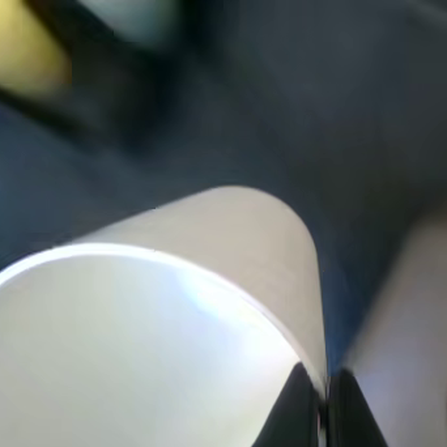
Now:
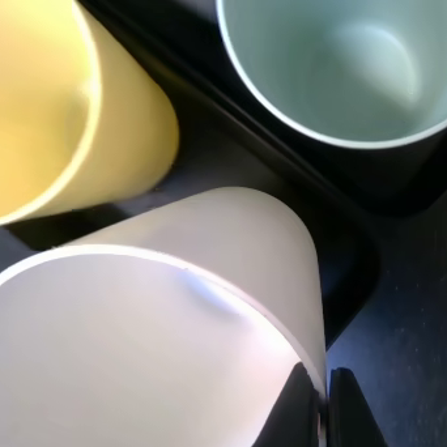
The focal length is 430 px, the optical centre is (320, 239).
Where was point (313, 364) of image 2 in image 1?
on the gripper
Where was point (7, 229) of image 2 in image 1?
out of view
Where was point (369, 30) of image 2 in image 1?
out of view
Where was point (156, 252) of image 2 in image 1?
on the gripper
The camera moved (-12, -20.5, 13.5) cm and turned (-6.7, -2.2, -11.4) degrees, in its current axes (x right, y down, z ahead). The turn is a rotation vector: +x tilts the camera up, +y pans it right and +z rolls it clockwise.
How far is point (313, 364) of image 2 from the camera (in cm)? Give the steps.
Match in image 1: it moves with the camera, so can't triangulate
Depth ≈ 7.8 cm
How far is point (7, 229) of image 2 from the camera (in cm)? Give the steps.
Match in image 1: out of view, so can't triangulate
Depth ≈ 19.7 cm
